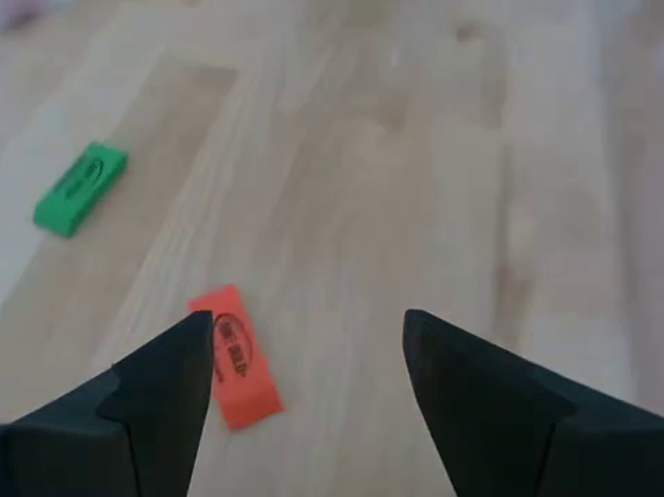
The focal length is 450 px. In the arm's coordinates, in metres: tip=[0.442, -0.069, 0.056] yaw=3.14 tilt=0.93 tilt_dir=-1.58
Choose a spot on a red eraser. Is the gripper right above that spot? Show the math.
Red eraser: pixel (232, 374)
Spot straight below the gripper: (298, 398)
Error right in the image ≈ -0.024 m
Error up in the image ≈ 0.007 m
Image right, in the arm's axes = (cos(yaw), sin(yaw)) = (cos(3.14), sin(3.14)) = (-1.000, 0.002)
Image up, in the arm's axes = (-sin(yaw), cos(yaw)) = (-0.002, -1.000)
Move = error right * image right + error up * image up = -0.024 * (-1.000, 0.002) + 0.007 * (-0.002, -1.000) = (0.024, -0.007) m
New position = tip + move = (0.442, -0.069) + (0.024, -0.007) = (0.466, -0.076) m
Length of the move = sqrt(0.024^2 + (-0.007)^2) = 0.025 m
Lined up (within 0.02 m)? 0.025 >= 0.02, so no
